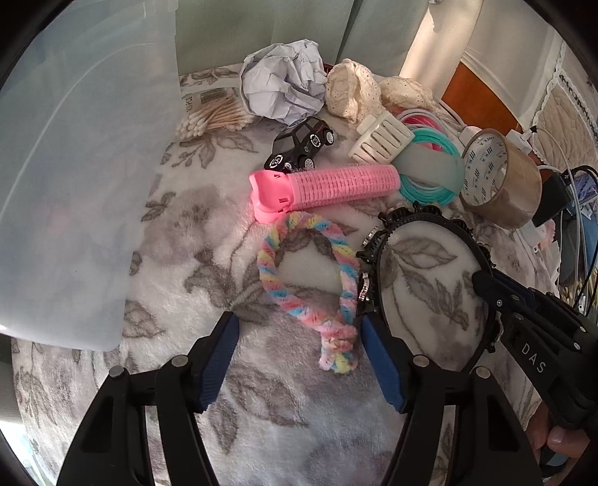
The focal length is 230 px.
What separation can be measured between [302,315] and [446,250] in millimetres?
130

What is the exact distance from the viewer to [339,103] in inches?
7.65

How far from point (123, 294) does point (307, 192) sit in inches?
5.70

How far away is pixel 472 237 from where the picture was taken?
6.38 inches

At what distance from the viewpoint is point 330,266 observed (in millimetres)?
146

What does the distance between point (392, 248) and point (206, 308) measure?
13.1cm

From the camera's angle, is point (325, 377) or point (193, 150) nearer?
point (325, 377)

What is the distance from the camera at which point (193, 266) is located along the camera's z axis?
5.44 inches

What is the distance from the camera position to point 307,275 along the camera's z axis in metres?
0.142

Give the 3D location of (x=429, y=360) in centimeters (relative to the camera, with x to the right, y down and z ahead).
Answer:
(5.2, 4.1, 7.3)

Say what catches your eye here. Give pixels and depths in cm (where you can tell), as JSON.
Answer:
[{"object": "rainbow twisted hair tie", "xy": [310, 276]}, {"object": "clear plastic container", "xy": [74, 168]}, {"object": "black toy car", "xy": [300, 143], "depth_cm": 15.5}, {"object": "pink hair roller", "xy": [329, 185], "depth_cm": 14.6}, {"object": "tape roll", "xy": [501, 179]}]

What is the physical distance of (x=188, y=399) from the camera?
0.060 meters

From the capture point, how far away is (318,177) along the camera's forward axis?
0.478ft

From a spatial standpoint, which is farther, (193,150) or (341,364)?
(193,150)

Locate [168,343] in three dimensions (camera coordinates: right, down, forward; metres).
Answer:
(-0.078, 0.053, 0.116)

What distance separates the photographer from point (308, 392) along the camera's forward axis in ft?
0.370

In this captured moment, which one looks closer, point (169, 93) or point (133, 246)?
point (133, 246)

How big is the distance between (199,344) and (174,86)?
0.282 metres
